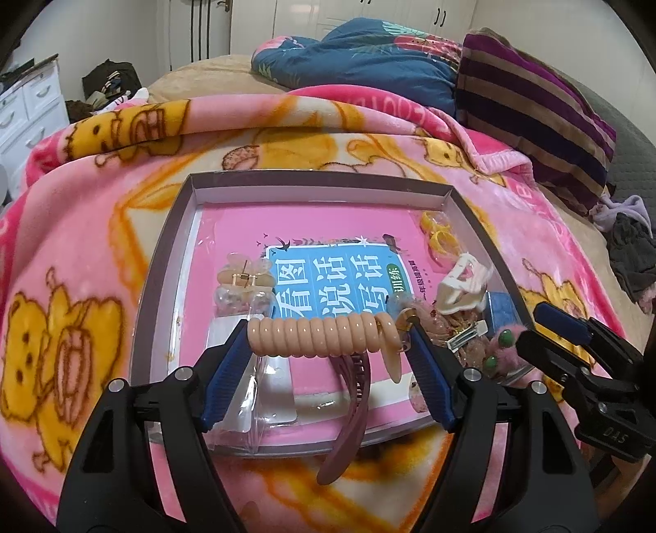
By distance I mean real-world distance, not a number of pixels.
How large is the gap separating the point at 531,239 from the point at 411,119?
1.010 feet

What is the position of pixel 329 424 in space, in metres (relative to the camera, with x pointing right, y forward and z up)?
(0.001, 0.136, -0.104)

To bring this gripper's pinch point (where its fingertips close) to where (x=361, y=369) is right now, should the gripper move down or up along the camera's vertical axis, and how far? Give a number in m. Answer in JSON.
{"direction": "down", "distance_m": 0.023}

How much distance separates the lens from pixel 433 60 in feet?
1.29

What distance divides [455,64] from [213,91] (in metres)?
0.63

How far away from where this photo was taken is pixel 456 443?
0.05 m

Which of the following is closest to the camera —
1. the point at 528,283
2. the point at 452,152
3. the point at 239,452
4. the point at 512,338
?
the point at 239,452

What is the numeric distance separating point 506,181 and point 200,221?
54.7cm

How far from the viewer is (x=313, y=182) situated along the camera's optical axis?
0.25 meters

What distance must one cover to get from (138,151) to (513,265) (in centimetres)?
53.9

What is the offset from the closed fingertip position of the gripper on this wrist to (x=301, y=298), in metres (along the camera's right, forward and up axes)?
(-0.020, 0.060, 0.007)

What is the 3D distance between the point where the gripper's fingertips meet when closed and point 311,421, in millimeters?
68

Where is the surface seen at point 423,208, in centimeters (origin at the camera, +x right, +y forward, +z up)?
(11.8, 29.2, 6.6)

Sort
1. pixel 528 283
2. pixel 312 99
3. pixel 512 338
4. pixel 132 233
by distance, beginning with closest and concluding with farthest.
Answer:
1. pixel 512 338
2. pixel 132 233
3. pixel 528 283
4. pixel 312 99

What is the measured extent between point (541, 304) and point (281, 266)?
0.723ft

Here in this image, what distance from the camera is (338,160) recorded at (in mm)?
331

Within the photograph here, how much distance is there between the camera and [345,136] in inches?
14.26

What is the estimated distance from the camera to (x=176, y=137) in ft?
0.98

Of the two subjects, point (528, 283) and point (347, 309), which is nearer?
point (347, 309)

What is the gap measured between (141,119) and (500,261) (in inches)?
18.52

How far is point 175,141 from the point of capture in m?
0.30

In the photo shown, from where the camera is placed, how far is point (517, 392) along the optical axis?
0.06 metres

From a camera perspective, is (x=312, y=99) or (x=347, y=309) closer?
(x=347, y=309)

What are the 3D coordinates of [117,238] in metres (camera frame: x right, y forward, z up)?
(-0.215, 0.191, 0.023)

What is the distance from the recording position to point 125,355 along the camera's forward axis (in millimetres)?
137

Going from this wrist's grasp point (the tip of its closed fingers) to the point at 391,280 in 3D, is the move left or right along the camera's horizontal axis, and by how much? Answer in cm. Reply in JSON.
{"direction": "right", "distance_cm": 5.5}

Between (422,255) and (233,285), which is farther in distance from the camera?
(422,255)
